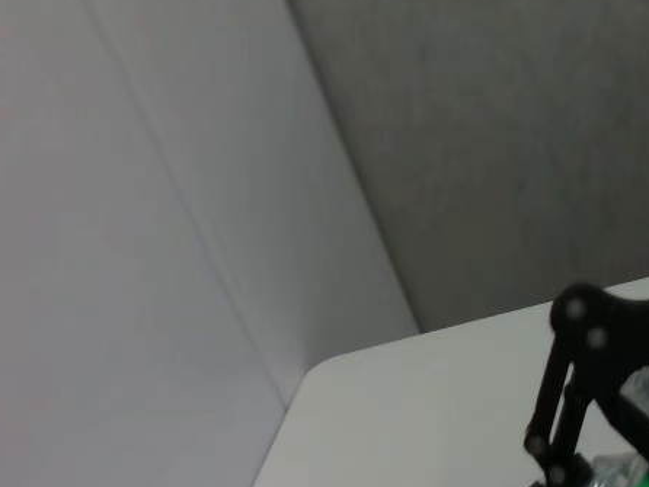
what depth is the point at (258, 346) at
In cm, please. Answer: 70.2 cm, roughly.
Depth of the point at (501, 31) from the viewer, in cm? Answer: About 88.7 cm.
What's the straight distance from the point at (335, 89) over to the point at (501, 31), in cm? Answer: The distance is about 18.4 cm.
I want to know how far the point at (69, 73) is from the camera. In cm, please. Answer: Roughly 56.2 cm from the viewpoint.
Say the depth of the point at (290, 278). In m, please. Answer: 0.786 m, roughly.
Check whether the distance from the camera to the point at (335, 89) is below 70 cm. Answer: no
